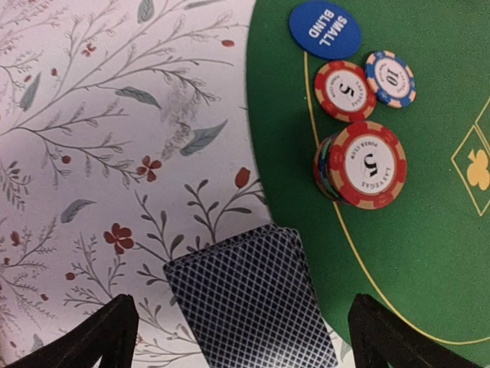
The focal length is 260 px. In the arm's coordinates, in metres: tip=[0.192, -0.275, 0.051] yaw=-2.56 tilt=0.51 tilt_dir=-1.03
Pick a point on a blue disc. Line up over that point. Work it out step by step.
Blue disc: pixel (324, 28)
Spot straight below the gripper: (242, 297)
Offset right in the image ≈ 0.053 m
Offset up in the image ≈ 0.151 m
Image right, in the arm's axes = (cos(yaw), sin(yaw)) = (cos(-2.56), sin(-2.56)) = (-0.836, -0.549)
Image up, in the arm's axes = (-sin(yaw), cos(yaw)) = (0.549, -0.836)
Move = offset right * image right + offset up * image up = 0.053 * (-0.836, -0.549) + 0.151 * (0.549, -0.836) = (0.039, -0.155) m
Target = tip + move = (0.192, -0.275) + (0.039, -0.155) = (0.231, -0.430) m
Distance to move = sqrt(0.039^2 + (-0.155)^2) = 0.160 m
Already lined up (within 0.02 m)? 0.160 >= 0.02, so no
